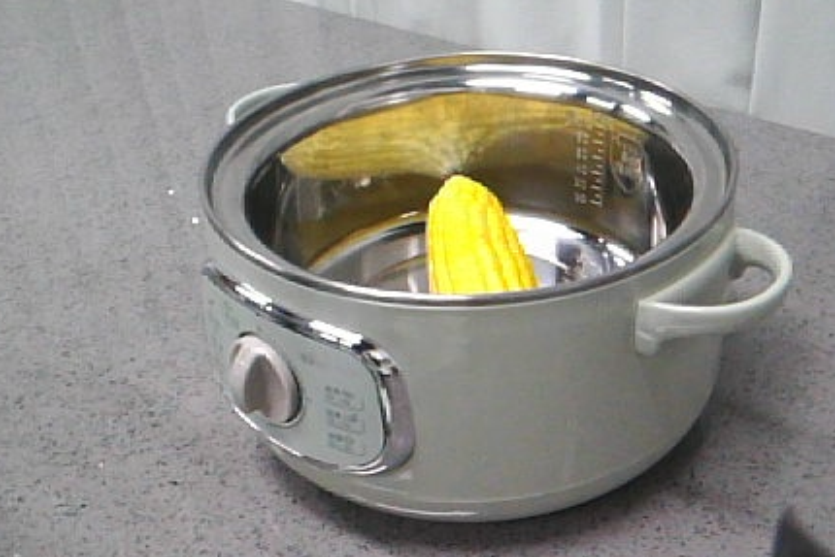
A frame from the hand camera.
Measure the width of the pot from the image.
~0.235 m
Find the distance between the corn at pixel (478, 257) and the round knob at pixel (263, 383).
~0.115 m
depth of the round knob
~0.391 m
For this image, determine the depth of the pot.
~0.366 m
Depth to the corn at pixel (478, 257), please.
~0.438 m
